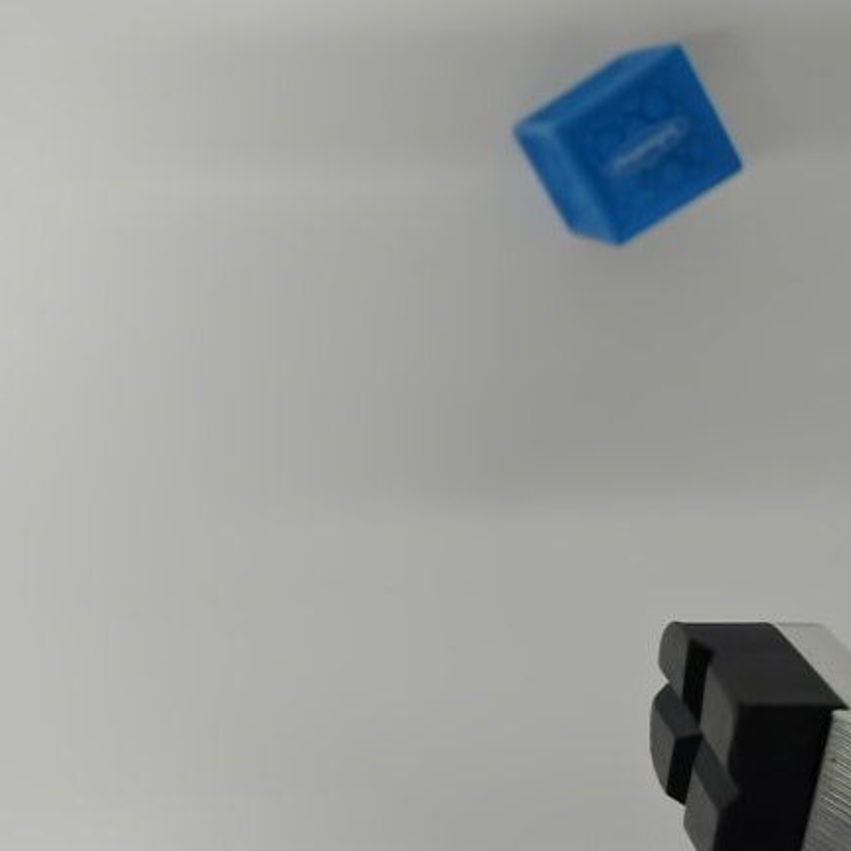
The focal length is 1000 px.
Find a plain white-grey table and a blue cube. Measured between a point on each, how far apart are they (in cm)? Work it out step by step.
Plain white-grey table: pixel (129, 299), depth ≈ 42.9 cm
Blue cube: pixel (628, 143), depth ≈ 37.4 cm
Gap across the image ≈ 20.2 cm
Depth gap = 42.9 - 37.4 = 5.5 cm
Total distance = √(gap across the image² + depth gap²) = √(20.2² + 5.5²) = 20.9 cm
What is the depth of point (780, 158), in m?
0.427
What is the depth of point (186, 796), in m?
0.486
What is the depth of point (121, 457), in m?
0.445
